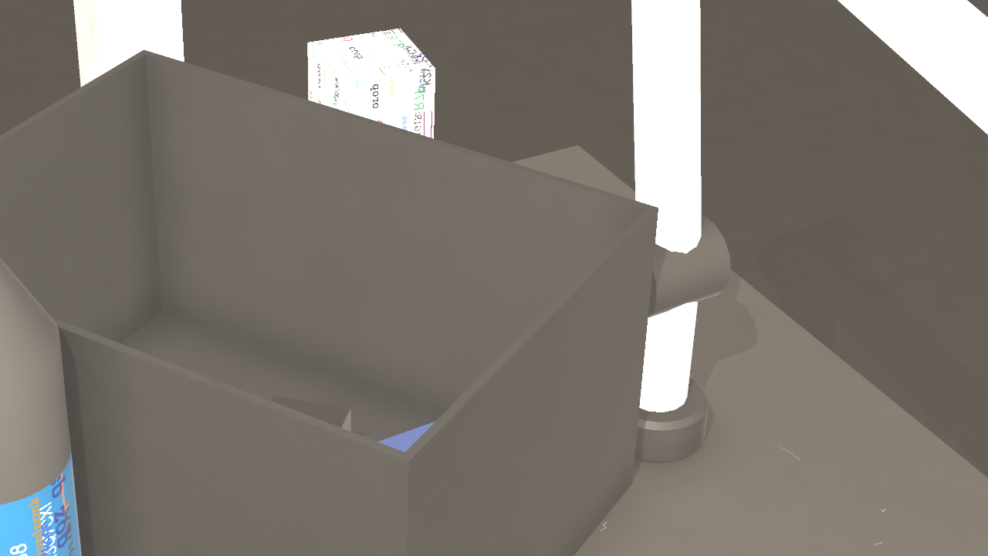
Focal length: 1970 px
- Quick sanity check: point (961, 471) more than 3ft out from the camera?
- Yes.
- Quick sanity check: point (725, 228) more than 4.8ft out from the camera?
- Yes.
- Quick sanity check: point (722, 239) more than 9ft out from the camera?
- No.
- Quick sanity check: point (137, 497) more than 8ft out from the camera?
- No.
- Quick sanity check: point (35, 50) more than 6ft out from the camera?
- Yes.
